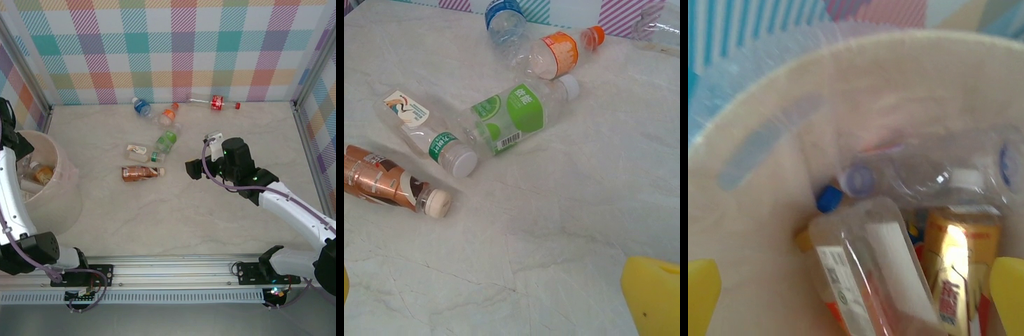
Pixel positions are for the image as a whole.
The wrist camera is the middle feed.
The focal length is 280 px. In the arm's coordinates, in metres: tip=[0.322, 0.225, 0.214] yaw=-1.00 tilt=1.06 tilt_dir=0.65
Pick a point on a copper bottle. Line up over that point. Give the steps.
Copper bottle: pixel (374, 178)
Going straight down, the gripper lands at: (514, 323)
Offset right in the image ≈ -0.145 m
Offset up in the image ≈ 0.143 m
Image right, in the arm's axes = (cos(yaw), sin(yaw)) = (cos(-1.00), sin(-1.00)) = (0.540, -0.841)
Image up, in the arm's axes = (-sin(yaw), cos(yaw)) = (0.841, 0.540)
Move = offset right · image right + offset up · image up = -0.145 · (0.540, -0.841) + 0.143 · (0.841, 0.540) = (0.042, 0.199) m
New position = tip + move = (0.322, 0.225) + (0.042, 0.199) = (0.364, 0.424) m
Distance to move = √(0.042² + 0.199²) = 0.203 m
Lined up to begin with (within 0.02 m)? 0.203 ≥ 0.02, so no
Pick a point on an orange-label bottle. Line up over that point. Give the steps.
Orange-label bottle: pixel (559, 55)
Going straight down, the gripper lands at: (514, 323)
Offset right in the image ≈ 0.089 m
Offset up in the image ≈ 0.315 m
Image right, in the arm's axes = (cos(yaw), sin(yaw)) = (cos(-1.00), sin(-1.00)) = (0.540, -0.841)
Image up, in the arm's axes = (-sin(yaw), cos(yaw)) = (0.841, 0.540)
Move = offset right · image right + offset up · image up = 0.089 · (0.540, -0.841) + 0.315 · (0.841, 0.540) = (0.313, 0.095) m
New position = tip + move = (0.322, 0.225) + (0.313, 0.095) = (0.635, 0.320) m
Distance to move = √(0.313² + 0.095²) = 0.327 m
Lined up to begin with (within 0.02 m)? 0.327 ≥ 0.02, so no
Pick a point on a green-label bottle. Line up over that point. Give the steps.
Green-label bottle: pixel (517, 116)
Going straight down, the gripper lands at: (514, 323)
Offset right in the image ≈ 0.022 m
Offset up in the image ≈ 0.209 m
Image right, in the arm's axes = (cos(yaw), sin(yaw)) = (cos(-1.00), sin(-1.00)) = (0.540, -0.841)
Image up, in the arm's axes = (-sin(yaw), cos(yaw)) = (0.841, 0.540)
Move = offset right · image right + offset up · image up = 0.022 · (0.540, -0.841) + 0.209 · (0.841, 0.540) = (0.188, 0.094) m
New position = tip + move = (0.322, 0.225) + (0.188, 0.094) = (0.510, 0.319) m
Distance to move = √(0.188² + 0.094²) = 0.210 m
Lined up to begin with (within 0.02 m)? 0.210 ≥ 0.02, so no
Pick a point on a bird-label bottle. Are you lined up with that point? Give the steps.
Bird-label bottle: pixel (423, 130)
Going straight down, the gripper lands at: (514, 323)
Offset right in the image ≈ -0.093 m
Offset up in the image ≈ 0.205 m
Image right, in the arm's axes = (cos(yaw), sin(yaw)) = (cos(-1.00), sin(-1.00)) = (0.540, -0.841)
Image up, in the arm's axes = (-sin(yaw), cos(yaw)) = (0.841, 0.540)
Move = offset right · image right + offset up · image up = -0.093 · (0.540, -0.841) + 0.205 · (0.841, 0.540) = (0.122, 0.189) m
New position = tip + move = (0.322, 0.225) + (0.122, 0.189) = (0.444, 0.414) m
Distance to move = √(0.122² + 0.189²) = 0.225 m
Lined up (within 0.02 m)? 0.225 ≥ 0.02, so no
